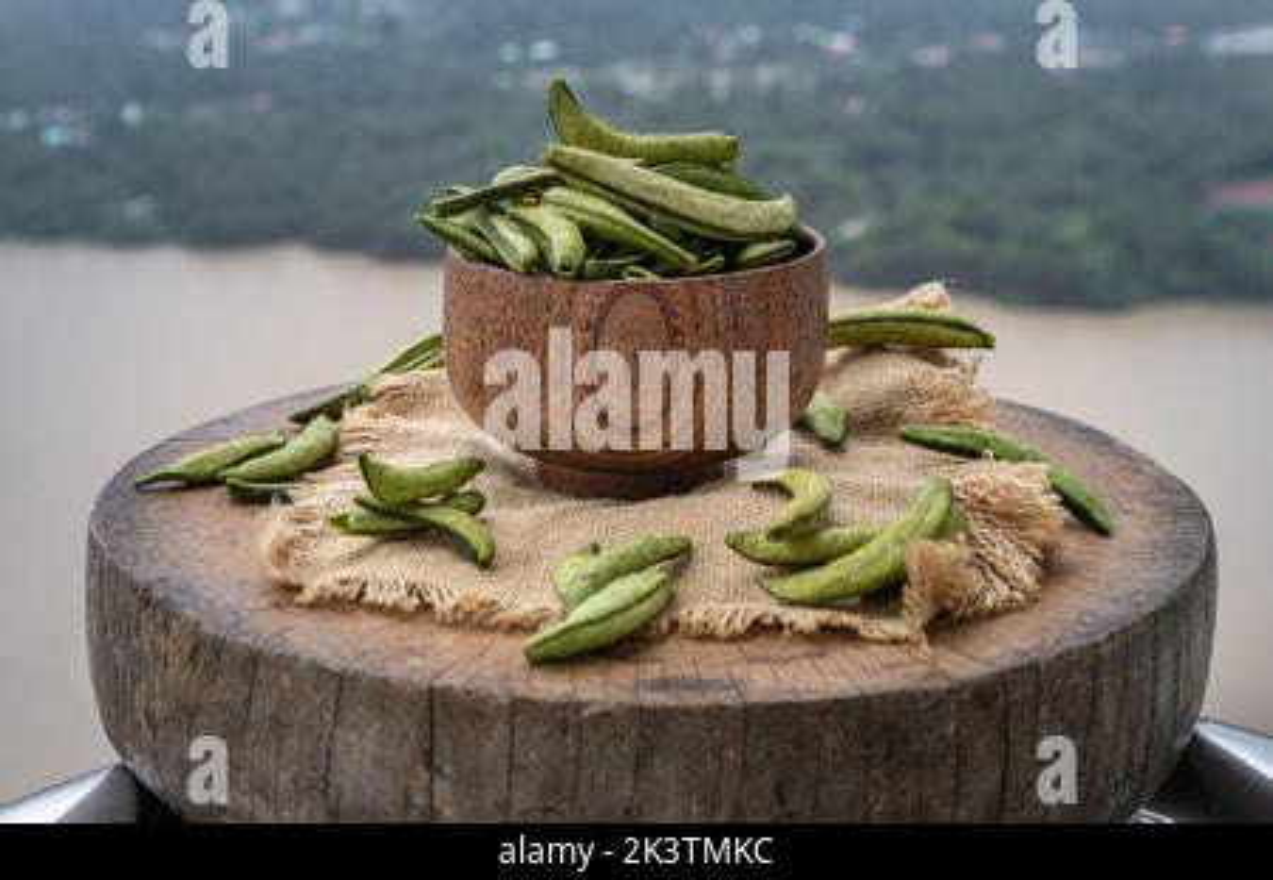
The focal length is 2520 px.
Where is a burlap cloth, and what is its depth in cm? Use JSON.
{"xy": [697, 513], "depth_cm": 72.6}
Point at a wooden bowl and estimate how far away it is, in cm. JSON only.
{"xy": [632, 332], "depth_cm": 70.6}
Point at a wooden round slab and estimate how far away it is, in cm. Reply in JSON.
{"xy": [649, 697], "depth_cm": 63.4}
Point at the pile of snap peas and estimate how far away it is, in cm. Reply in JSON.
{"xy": [618, 205], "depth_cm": 72.2}
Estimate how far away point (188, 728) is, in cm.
68.4
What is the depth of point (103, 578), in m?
0.73
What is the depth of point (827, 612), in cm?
67.7
